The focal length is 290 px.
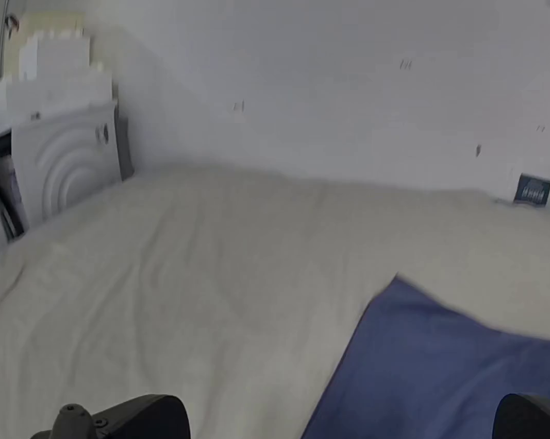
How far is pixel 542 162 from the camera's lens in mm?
859

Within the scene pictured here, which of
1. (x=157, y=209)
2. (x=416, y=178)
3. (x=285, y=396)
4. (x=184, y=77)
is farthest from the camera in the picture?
(x=184, y=77)

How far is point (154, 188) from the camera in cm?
100.2

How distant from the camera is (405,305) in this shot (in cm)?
40.3

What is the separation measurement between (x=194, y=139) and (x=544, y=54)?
153.5 centimetres

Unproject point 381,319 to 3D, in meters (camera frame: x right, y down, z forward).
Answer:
(0.150, 0.145, 0.384)

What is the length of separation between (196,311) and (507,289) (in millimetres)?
561

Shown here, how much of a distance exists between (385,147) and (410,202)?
321 mm

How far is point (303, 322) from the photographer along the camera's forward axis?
401mm

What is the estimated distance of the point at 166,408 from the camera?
0.257 ft

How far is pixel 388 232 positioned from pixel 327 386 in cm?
44.2

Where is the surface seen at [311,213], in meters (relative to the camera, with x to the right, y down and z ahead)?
(0.094, -0.015, 0.757)

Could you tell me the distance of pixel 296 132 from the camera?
45.19 inches

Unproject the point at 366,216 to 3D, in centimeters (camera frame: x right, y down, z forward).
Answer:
(23.5, -0.9, 73.2)

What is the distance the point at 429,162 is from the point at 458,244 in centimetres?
56.3

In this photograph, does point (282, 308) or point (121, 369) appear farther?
point (282, 308)

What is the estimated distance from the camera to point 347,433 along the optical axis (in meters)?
0.24

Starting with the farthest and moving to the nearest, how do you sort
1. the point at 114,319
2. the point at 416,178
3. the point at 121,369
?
the point at 416,178 → the point at 114,319 → the point at 121,369

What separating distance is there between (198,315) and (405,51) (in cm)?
108.2

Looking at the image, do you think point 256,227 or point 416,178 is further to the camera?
point 416,178

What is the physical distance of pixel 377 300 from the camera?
422 mm

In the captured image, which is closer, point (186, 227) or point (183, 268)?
point (183, 268)

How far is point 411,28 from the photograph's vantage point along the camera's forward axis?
34.04 inches
